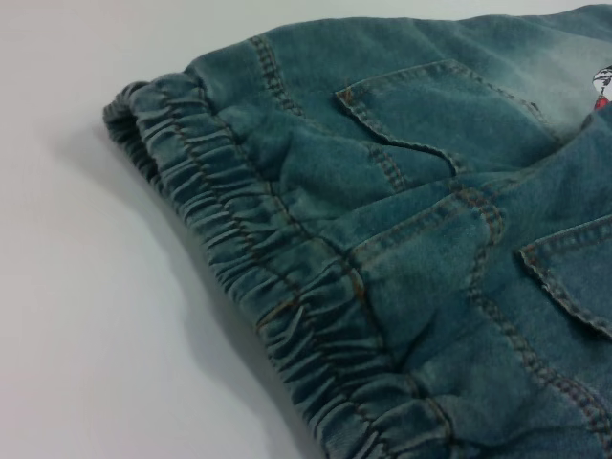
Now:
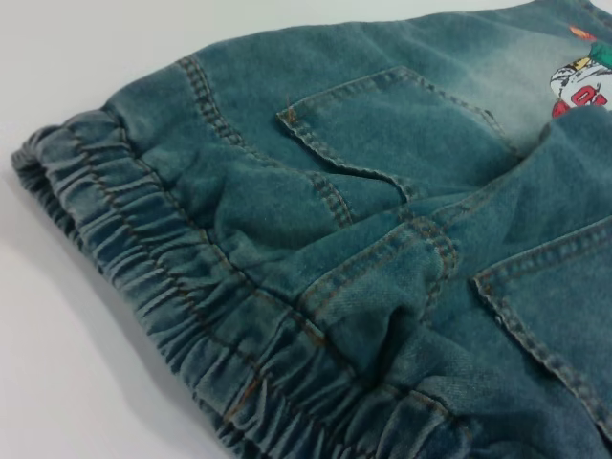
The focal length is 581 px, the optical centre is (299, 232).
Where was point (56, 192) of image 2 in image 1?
[144, 139]
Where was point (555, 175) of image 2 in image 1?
[598, 158]
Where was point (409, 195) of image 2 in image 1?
[458, 167]
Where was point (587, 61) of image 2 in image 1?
out of view
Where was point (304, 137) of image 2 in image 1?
[360, 115]
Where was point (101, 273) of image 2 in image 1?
[177, 213]
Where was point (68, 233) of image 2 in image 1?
[150, 179]
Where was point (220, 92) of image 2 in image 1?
[285, 70]
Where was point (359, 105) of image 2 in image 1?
[411, 90]
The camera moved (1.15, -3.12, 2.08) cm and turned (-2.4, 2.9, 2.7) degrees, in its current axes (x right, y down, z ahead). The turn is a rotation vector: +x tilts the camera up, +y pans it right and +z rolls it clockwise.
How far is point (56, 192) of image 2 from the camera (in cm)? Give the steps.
Same point in image 1: (144, 139)
Lens distortion: small
With the camera's turn undone = (144, 139) rotated by (2.4, -2.9, -2.7) degrees = (106, 121)
Shift in y = 121 - 192 = -71 px
Pixels from centre = 121 - 232 = -111 px
Depth = (focal length · move down - pixels from centre · move ahead) / shift = (581 · (-3.12) - (-111) · 2.08) / (-71) = (-1812.72 - (-230.88)) / (-71) = -1581.84 / (-71) = 22.3 cm
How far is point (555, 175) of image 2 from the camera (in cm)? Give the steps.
Same point in image 1: (598, 158)
Lens distortion: small
With the camera's turn undone = (598, 158) rotated by (2.4, -2.9, -2.7) degrees = (559, 122)
Shift in y = 122 - 175 = -53 px
Pixels from centre = 122 - 232 = -110 px
Depth = (focal length · move down - pixels from centre · move ahead) / shift = (581 · (-3.12) - (-110) · 2.08) / (-53) = (-1812.72 - (-228.8)) / (-53) = -1583.92 / (-53) = 29.9 cm
